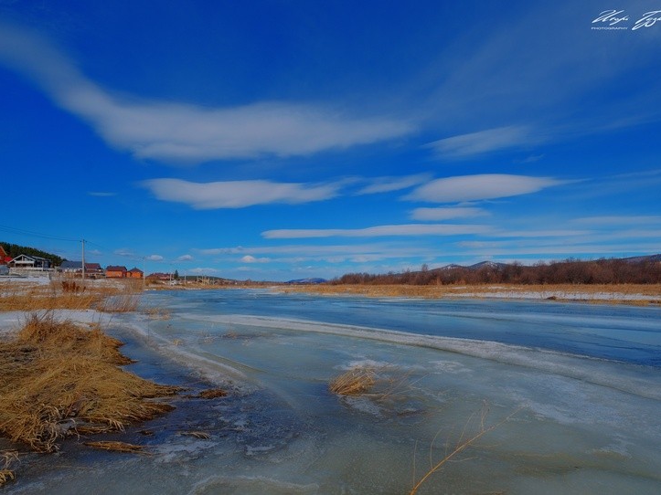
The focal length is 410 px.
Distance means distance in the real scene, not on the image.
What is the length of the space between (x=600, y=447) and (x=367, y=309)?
18.5 meters

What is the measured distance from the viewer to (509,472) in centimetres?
331

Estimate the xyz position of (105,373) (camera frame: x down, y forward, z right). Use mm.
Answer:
(1704, 5557, -3017)

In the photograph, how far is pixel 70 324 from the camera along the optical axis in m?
10.6

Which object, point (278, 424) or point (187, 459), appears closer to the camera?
point (187, 459)

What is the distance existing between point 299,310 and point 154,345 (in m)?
11.9

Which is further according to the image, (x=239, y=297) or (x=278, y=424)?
(x=239, y=297)

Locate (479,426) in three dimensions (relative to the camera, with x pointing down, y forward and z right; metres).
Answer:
(1.90, 4.34, 1.57)

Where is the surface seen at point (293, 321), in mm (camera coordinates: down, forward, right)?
(2753, 15167, -1377)

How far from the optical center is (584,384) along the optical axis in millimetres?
6167

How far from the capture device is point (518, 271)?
237 ft

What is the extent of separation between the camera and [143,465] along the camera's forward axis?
341 cm

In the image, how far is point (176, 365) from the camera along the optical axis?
297 inches

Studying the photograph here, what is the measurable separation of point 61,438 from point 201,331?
840 centimetres

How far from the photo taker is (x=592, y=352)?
883 cm

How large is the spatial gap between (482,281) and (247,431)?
7249cm

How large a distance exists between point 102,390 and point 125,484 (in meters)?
2.26

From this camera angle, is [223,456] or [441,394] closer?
[223,456]

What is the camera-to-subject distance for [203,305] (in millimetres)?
26038

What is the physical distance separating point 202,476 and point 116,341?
7.81 metres

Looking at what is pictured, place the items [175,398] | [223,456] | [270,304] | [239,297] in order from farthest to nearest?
1. [239,297]
2. [270,304]
3. [175,398]
4. [223,456]

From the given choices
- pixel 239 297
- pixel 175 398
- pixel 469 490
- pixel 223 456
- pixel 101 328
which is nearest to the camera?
pixel 469 490

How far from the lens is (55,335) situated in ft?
29.1
